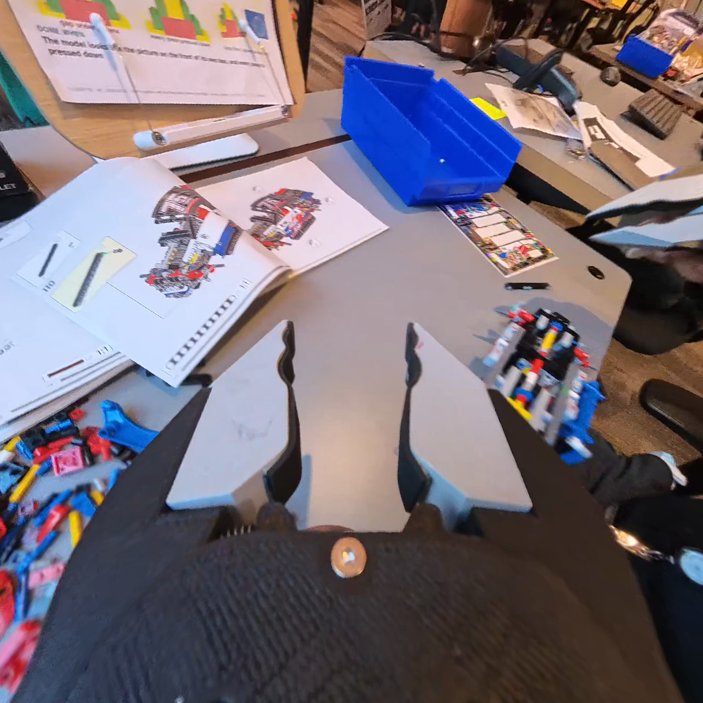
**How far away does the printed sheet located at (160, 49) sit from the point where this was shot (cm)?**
30.7 centimetres

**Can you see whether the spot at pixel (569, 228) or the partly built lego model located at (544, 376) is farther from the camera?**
the spot at pixel (569, 228)

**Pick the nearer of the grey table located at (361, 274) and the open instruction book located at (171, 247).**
the open instruction book

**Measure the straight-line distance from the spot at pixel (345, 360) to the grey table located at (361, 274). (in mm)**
137 millimetres

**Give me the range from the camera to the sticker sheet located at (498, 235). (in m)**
0.531 metres

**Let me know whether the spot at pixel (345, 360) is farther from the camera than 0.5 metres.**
no

